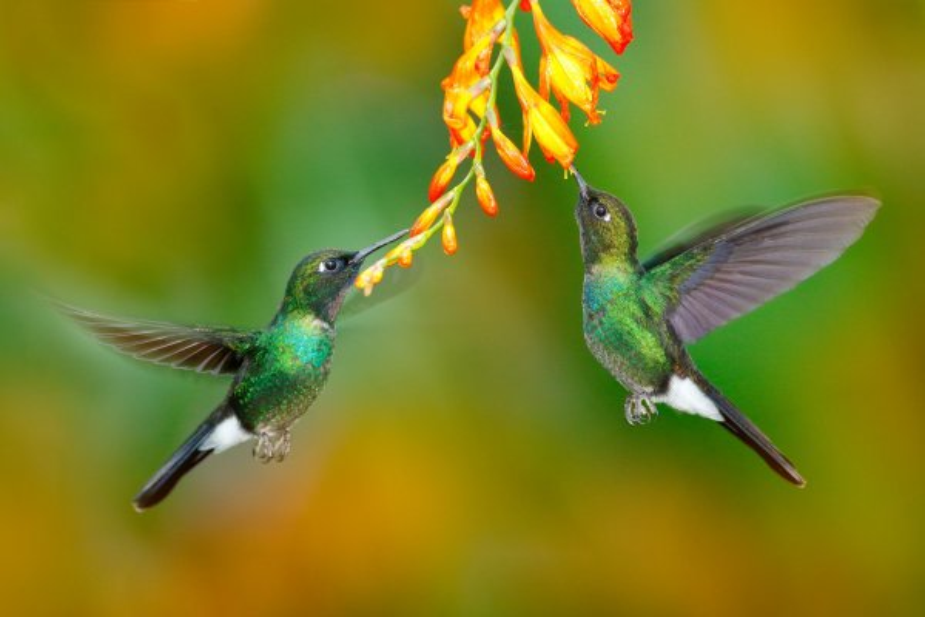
depth to the hovering hummingbird located at [252, 363]	46.1 cm
